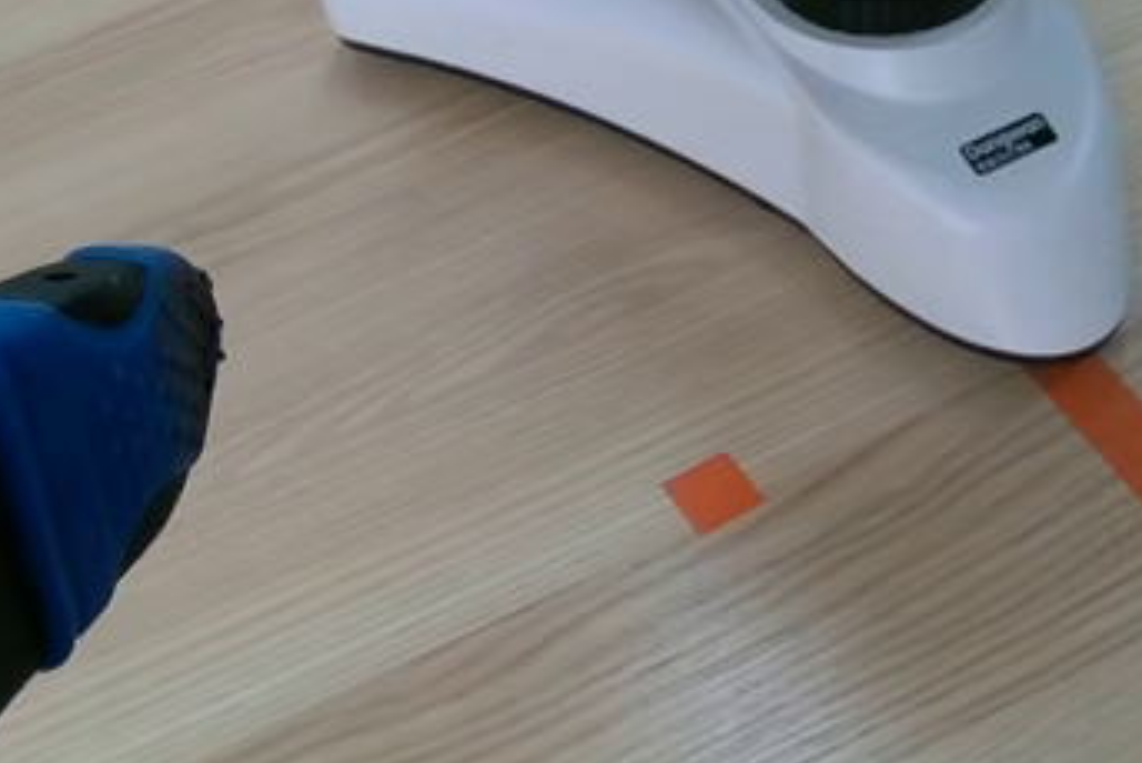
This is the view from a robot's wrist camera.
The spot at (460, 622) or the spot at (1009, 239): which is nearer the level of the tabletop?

The spot at (460, 622) is lower.

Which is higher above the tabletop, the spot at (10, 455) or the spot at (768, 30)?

It's the spot at (10, 455).

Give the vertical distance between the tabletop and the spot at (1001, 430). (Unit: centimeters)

It's 0.0 centimetres up.

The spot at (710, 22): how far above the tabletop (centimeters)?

Its height is 6.3 centimetres.

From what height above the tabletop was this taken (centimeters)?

It's 28.9 centimetres up.

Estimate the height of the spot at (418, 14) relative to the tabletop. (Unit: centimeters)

Its height is 3.4 centimetres.

